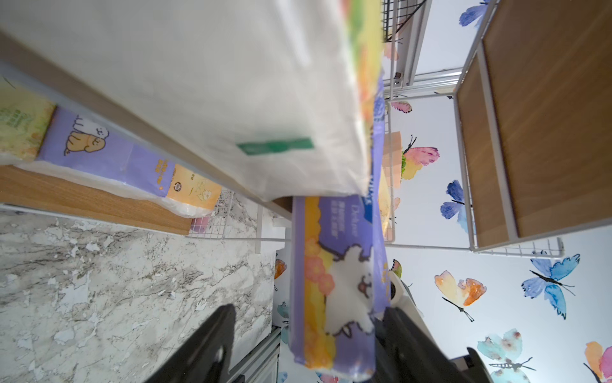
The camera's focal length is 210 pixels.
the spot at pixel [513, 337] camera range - 52.1 cm
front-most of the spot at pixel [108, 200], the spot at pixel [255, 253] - The spot at pixel [108, 200]
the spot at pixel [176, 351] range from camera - 6.3 cm
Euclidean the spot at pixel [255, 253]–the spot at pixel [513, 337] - 66.2 cm
